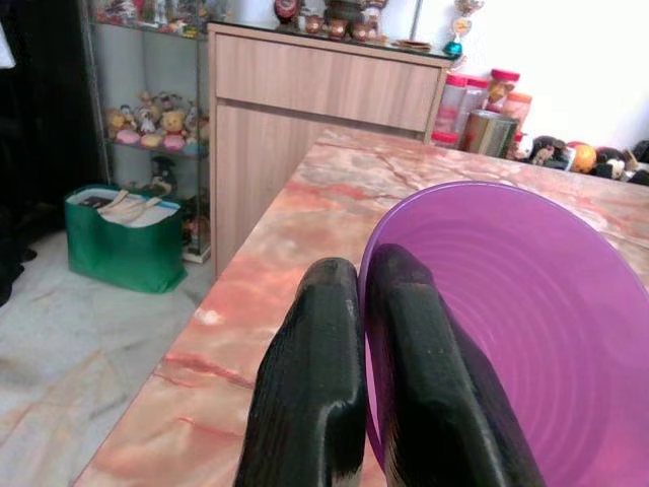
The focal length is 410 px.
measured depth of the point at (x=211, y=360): 11.2 inches.
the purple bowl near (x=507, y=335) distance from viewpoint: 5.3 inches.
